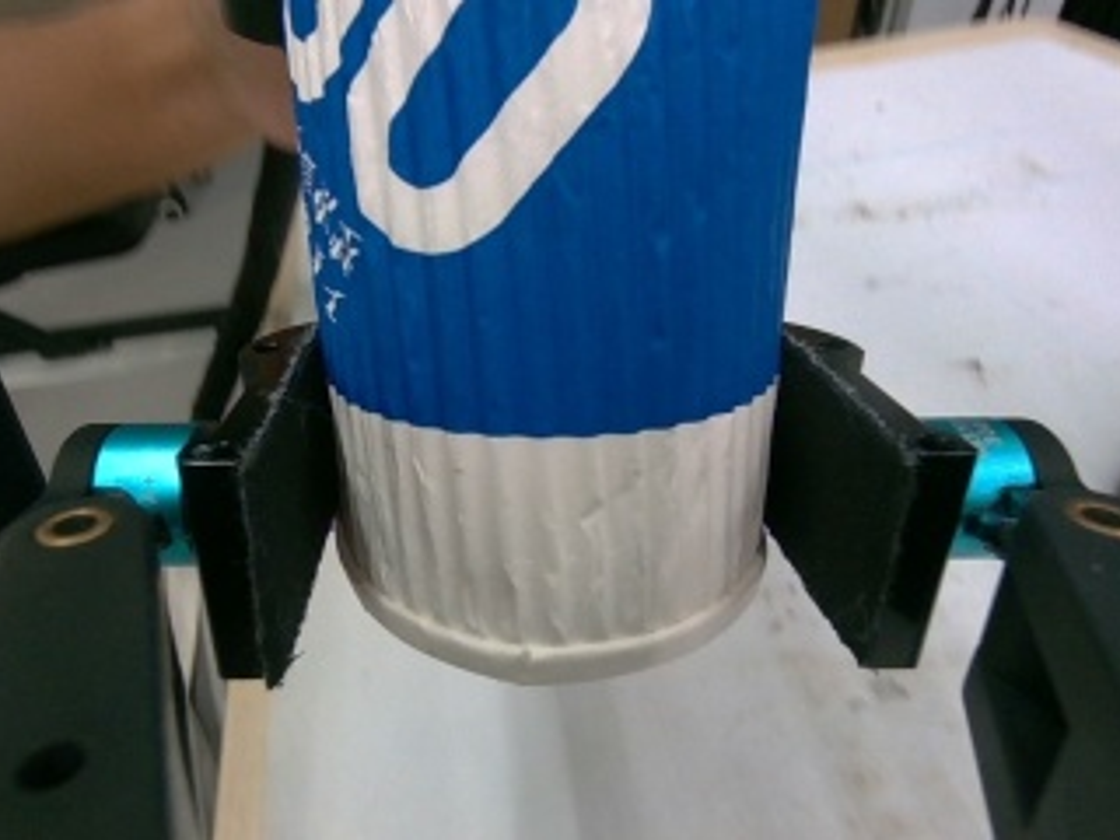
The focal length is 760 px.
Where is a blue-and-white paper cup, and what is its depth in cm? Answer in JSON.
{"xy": [551, 141], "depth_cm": 6.6}
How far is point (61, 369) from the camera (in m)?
1.470
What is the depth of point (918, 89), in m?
0.468
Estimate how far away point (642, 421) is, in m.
0.077
